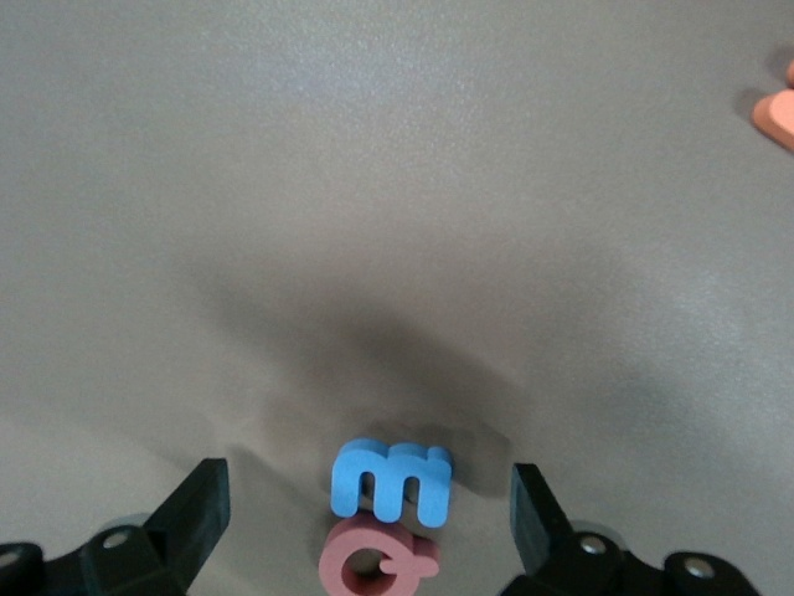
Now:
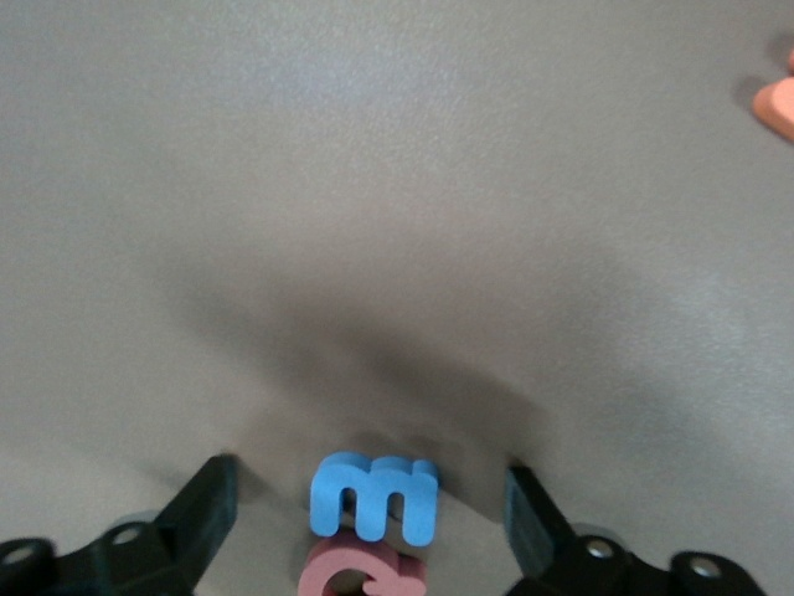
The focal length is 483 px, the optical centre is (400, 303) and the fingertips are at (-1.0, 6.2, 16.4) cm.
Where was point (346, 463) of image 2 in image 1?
[365, 449]
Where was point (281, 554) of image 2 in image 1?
[302, 533]
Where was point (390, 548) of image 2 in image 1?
[405, 529]
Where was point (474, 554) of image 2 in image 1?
[484, 536]
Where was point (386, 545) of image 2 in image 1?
[402, 526]
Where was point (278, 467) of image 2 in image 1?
[300, 452]
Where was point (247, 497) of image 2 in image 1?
[270, 480]
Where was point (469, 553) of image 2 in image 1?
[479, 535]
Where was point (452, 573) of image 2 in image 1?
[463, 553]
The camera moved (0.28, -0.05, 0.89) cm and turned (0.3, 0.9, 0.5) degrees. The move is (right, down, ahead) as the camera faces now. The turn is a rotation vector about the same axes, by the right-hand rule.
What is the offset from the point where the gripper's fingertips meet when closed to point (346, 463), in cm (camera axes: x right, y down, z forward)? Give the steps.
In image 1: (365, 449)
Lens distortion: small
With the camera's turn undone = (365, 449) rotated by (-0.3, -0.9, -0.5) degrees = (359, 452)
Parallax in x = 359 − 346 = 13 px
Pixels from centre = 359 − 400 = -41 px
Depth = (focal length × move right − pixels from centre × move ahead) ÷ parallax = (483 × 0.28 − (-41) × 0.89) ÷ 13 = (135.24 − (-36.49)) ÷ 13 = 171.73 ÷ 13 = 13.2 cm
Right of the camera = (x − centre x) × depth ÷ focal length = (346 − 400) × 13.2 ÷ 483 = -1.5 cm
Down from the camera = (y − centre y) × depth ÷ focal length = (463 − 303) × 13.2 ÷ 483 = 4.4 cm
Offset = (right, down, depth) − fingertips = (-1.5, 4.4, 13.2) − (-1.0, 6.2, 16.4) = (-0.5, -1.8, -3.2) cm
Is that point where the fingertips would close? no
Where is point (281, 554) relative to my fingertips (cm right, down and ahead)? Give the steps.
In image 1: (302, 533)
Lens distortion: small
With the camera's turn undone = (302, 533) rotated by (-0.3, -0.9, -0.5) degrees = (296, 538)
Parallax in y = 538 − 554 = -16 px
Pixels from centre = 538 − 303 = 235 px
Depth = (focal length × move down − pixels from centre × move ahead) ÷ parallax = (483 × (-0.05) − 235 × 0.89) ÷ (-16) = (-24.15 − 209.15) ÷ (-16) = -233.3 ÷ (-16) = 14.6 cm
Right of the camera ≈ -3.7 cm
Down from the camera ≈ 7.7 cm
Offset = (right, down, depth) − fingertips = (-3.7, 7.7, 14.6) − (-1.0, 6.2, 16.4) = (-2.7, 1.5, -1.8) cm
Is that point where the fingertips would close? maybe
